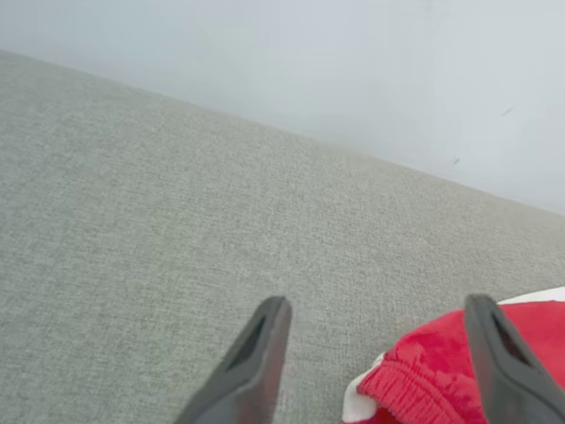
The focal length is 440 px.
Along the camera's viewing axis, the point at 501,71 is 0.538 m out.
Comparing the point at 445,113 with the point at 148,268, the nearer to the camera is the point at 148,268.
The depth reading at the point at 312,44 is 0.555 m.
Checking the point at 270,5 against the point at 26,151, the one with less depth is the point at 26,151.
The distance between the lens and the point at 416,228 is 0.285 m.
